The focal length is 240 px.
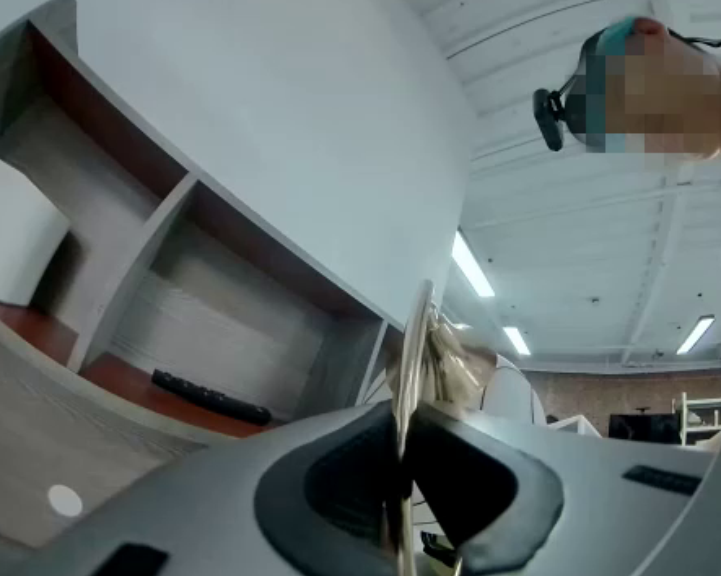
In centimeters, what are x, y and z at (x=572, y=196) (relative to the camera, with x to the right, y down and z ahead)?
(170.7, -76.8, 150.5)

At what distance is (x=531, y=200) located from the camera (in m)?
1.75

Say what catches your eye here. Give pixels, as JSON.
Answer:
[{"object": "gold ring", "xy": [407, 410]}]

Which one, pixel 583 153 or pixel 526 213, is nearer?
pixel 583 153

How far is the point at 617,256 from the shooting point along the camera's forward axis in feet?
5.54

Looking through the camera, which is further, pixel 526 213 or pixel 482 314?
pixel 482 314

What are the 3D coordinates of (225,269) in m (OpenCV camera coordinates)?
(-0.203, -0.028, 0.352)

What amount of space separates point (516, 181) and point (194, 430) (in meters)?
2.28

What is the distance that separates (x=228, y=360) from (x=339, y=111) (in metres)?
0.58

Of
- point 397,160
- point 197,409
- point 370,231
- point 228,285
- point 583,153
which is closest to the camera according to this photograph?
point 197,409

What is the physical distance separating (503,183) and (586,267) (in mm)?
1462

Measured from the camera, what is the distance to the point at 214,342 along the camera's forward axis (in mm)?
332

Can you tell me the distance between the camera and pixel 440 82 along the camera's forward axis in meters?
0.98

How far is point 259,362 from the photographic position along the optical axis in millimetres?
375

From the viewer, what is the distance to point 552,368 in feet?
13.37

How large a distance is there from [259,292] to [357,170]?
1.192 feet

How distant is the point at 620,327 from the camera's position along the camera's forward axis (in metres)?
2.51

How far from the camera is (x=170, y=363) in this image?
288 millimetres
